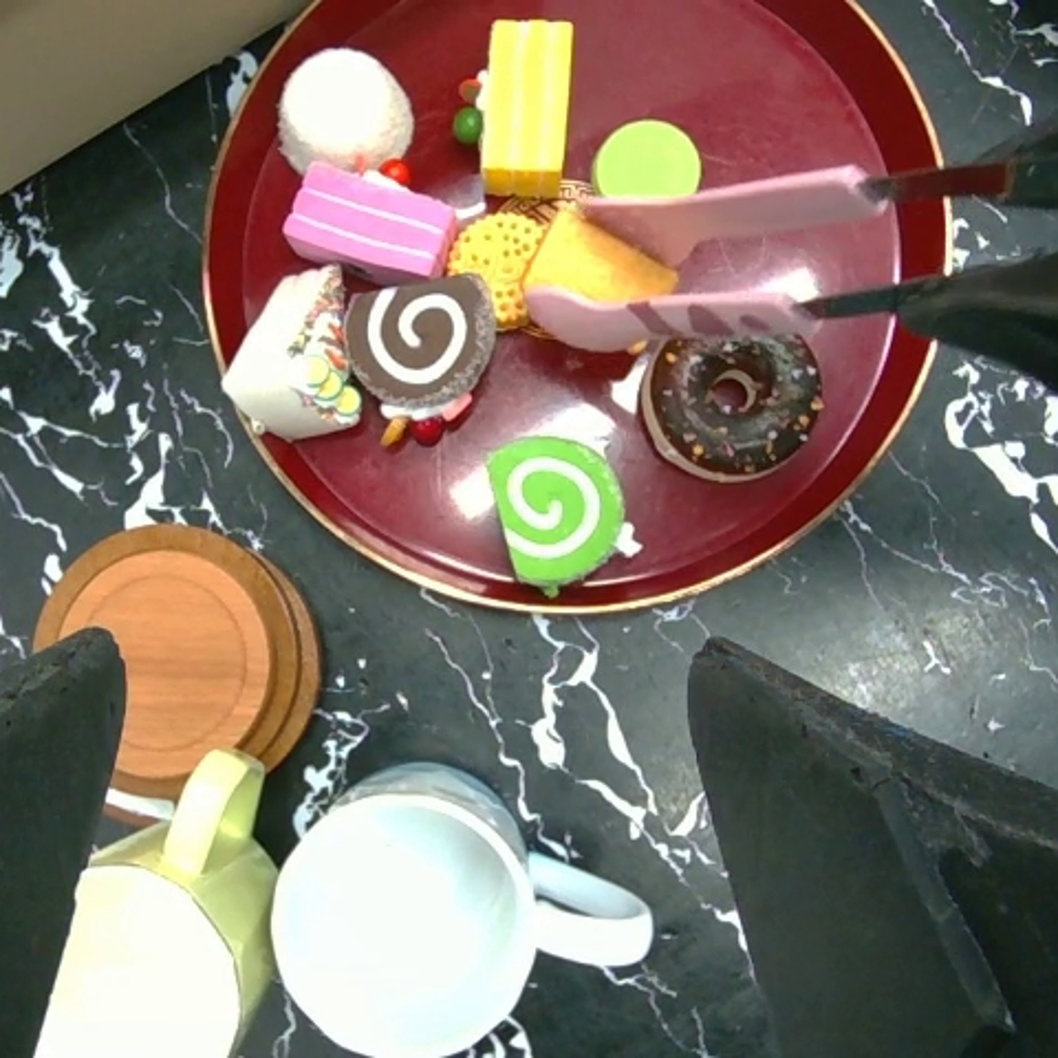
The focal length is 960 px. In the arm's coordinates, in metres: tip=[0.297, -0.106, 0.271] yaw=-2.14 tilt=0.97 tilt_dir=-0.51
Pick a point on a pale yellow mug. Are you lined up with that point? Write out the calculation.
Pale yellow mug: at (164, 970)
Where the gripper would land if lowered straight down: (458, 632)
Error right in the picture ≈ -0.087 m
Error up in the picture ≈ -0.105 m
Picture right, in the arm's axes = (cos(yaw), sin(yaw)) = (cos(-2.14), sin(-2.14)) = (-0.539, -0.842)
Picture up, in the arm's axes = (-sin(yaw), cos(yaw)) = (0.842, -0.539)
Move = error right * picture right + error up * picture up = -0.087 * (-0.539, -0.842) + (-0.105) * (0.842, -0.539) = (-0.042, 0.130) m
Target = tip + move = (0.297, -0.106) + (-0.042, 0.130) = (0.255, 0.024) m
Length of the move = sqrt((-0.042)^2 + 0.130^2) = 0.137 m
Lined up (within 0.02 m)? 0.137 >= 0.02, so no
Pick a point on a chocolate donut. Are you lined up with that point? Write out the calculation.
Chocolate donut: at (724, 441)
Where the gripper would land if lowered straight down: (458, 632)
Error right in the picture ≈ 0.104 m
Error up in the picture ≈ 0.074 m
Picture right, in the arm's axes = (cos(yaw), sin(yaw)) = (cos(-2.14), sin(-2.14)) = (-0.539, -0.842)
Picture up, in the arm's axes = (-sin(yaw), cos(yaw)) = (0.842, -0.539)
Move = error right * picture right + error up * picture up = 0.104 * (-0.539, -0.842) + 0.074 * (0.842, -0.539) = (0.006, -0.127) m
Target = tip + move = (0.297, -0.106) + (0.006, -0.127) = (0.303, -0.233) m
Length of the move = sqrt(0.006^2 + (-0.127)^2) = 0.127 m
Lined up (within 0.02 m)? 0.127 >= 0.02, so no
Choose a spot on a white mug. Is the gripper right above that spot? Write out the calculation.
White mug: at (417, 915)
Where the gripper would land if lowered straight down: (458, 632)
Error right in the picture ≈ -0.012 m
Error up in the picture ≈ -0.100 m
Picture right, in the arm's axes = (cos(yaw), sin(yaw)) = (cos(-2.14), sin(-2.14)) = (-0.539, -0.842)
Picture up, in the arm's axes = (-sin(yaw), cos(yaw)) = (0.842, -0.539)
Move = error right * picture right + error up * picture up = -0.012 * (-0.539, -0.842) + (-0.100) * (0.842, -0.539) = (-0.078, 0.064) m
Target = tip + move = (0.297, -0.106) + (-0.078, 0.064) = (0.219, -0.042) m
Length of the move = sqrt((-0.078)^2 + 0.064^2) = 0.101 m
Lined up (within 0.02 m)? 0.101 >= 0.02, so no
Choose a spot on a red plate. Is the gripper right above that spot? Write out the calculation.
Red plate: at (774, 76)
Where the gripper would land if lowered straight down: (458, 632)
Error right in the picture ≈ 0.136 m
Error up in the picture ≈ 0.238 m
Picture right, in the arm's axes = (cos(yaw), sin(yaw)) = (cos(-2.14), sin(-2.14)) = (-0.539, -0.842)
Picture up, in the arm's axes = (-sin(yaw), cos(yaw)) = (0.842, -0.539)
Move = error right * picture right + error up * picture up = 0.136 * (-0.539, -0.842) + 0.238 * (0.842, -0.539) = (0.127, -0.243) m
Target = tip + move = (0.297, -0.106) + (0.127, -0.243) = (0.424, -0.349) m
Length of the move = sqrt(0.127^2 + (-0.243)^2) = 0.274 m
Lined up (within 0.02 m)? 0.274 >= 0.02, so no
